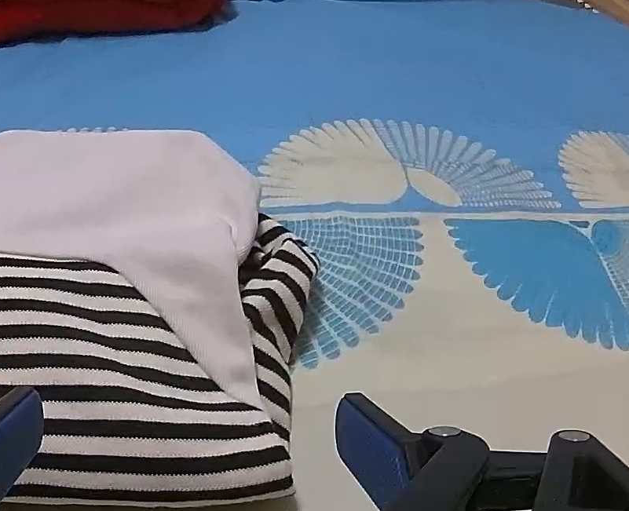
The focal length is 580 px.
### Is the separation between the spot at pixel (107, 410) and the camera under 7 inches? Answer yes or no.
No

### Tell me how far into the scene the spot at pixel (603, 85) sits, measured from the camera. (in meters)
0.743

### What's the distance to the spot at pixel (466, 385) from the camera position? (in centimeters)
34.4

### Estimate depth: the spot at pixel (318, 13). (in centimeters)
86.1

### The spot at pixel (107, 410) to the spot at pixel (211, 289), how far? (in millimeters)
84

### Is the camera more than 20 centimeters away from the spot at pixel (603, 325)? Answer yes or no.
Yes

